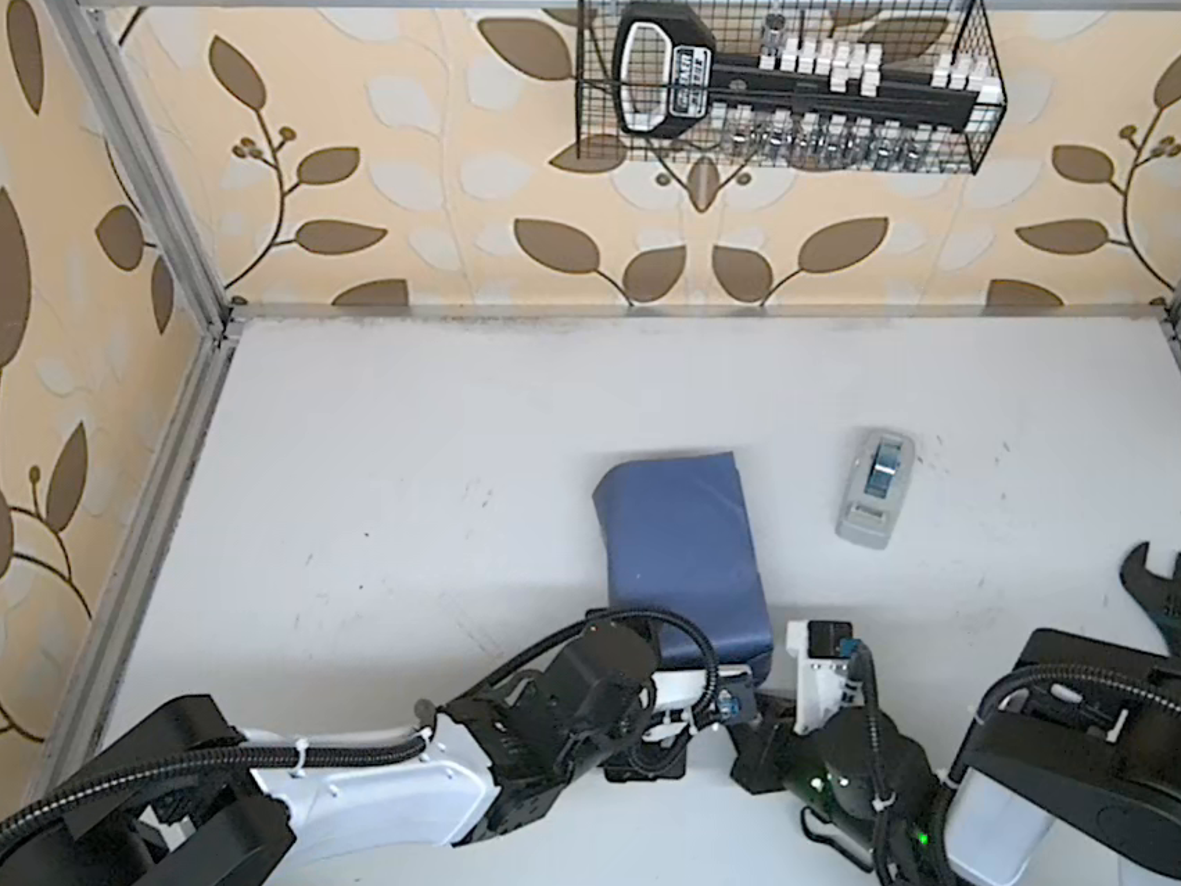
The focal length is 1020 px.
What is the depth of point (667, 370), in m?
1.238
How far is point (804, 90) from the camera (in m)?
0.847
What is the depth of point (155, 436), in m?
1.173
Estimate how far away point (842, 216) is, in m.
1.166
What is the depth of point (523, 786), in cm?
63.0
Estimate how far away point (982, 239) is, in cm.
118.3
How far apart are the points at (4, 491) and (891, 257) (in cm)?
94.0
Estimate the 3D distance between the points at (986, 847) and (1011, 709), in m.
0.129
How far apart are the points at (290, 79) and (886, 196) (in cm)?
64.2
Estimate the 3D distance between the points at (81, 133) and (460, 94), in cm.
37.7
